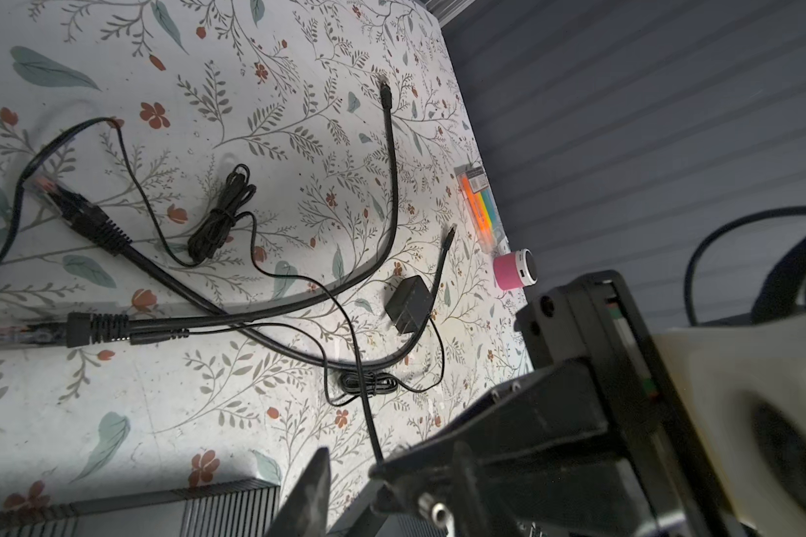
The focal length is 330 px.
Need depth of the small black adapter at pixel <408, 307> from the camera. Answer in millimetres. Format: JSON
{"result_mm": 330}
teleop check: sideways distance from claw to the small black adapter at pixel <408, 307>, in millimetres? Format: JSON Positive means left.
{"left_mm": -21}
